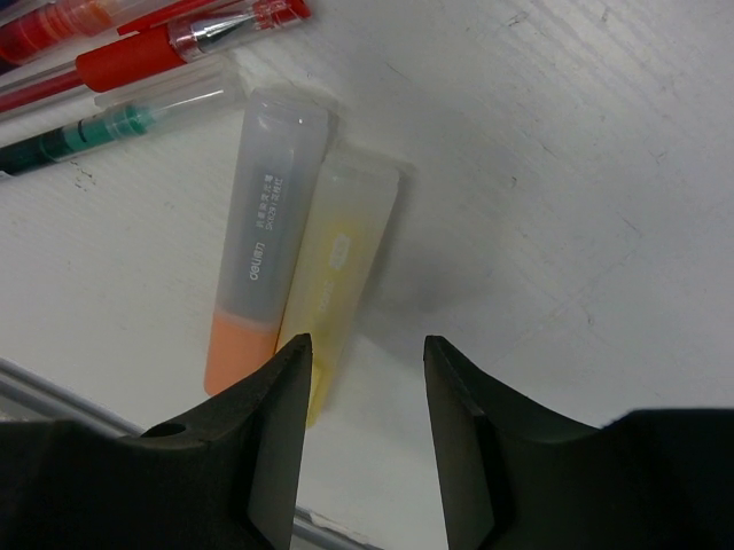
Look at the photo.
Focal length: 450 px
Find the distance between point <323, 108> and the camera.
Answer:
0.127 metres
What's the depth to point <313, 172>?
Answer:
0.134 metres
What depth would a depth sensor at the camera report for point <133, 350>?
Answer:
0.188 metres
